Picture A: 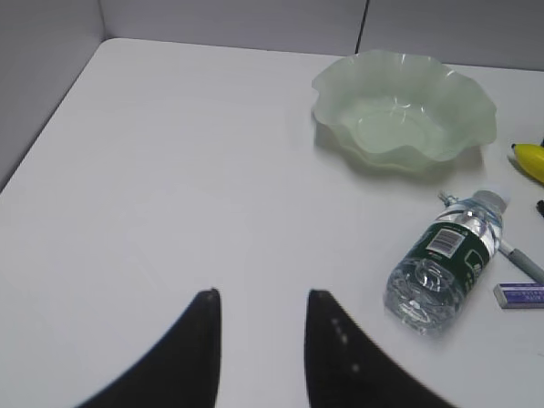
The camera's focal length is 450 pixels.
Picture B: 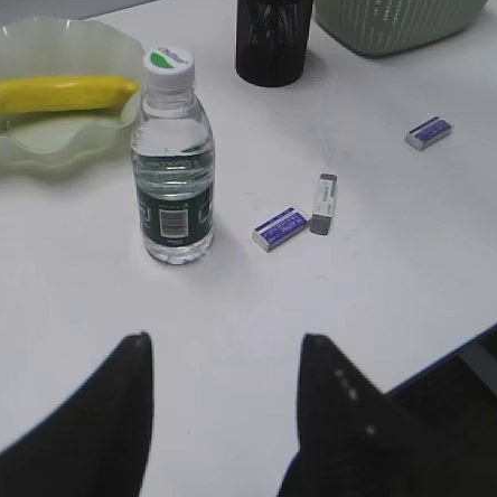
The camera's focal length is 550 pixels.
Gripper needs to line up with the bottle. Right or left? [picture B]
left
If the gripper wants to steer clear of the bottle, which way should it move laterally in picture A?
left
